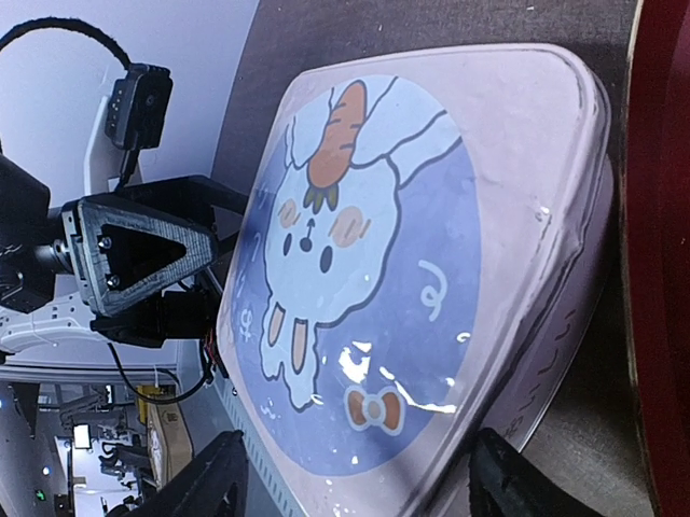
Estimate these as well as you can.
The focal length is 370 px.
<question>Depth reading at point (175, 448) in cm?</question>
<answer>About 54.2 centimetres</answer>
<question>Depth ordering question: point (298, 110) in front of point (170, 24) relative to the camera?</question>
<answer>Yes</answer>
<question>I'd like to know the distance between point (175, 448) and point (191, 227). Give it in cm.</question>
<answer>About 57.3 centimetres</answer>
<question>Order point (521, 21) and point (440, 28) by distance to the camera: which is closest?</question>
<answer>Point (521, 21)</answer>
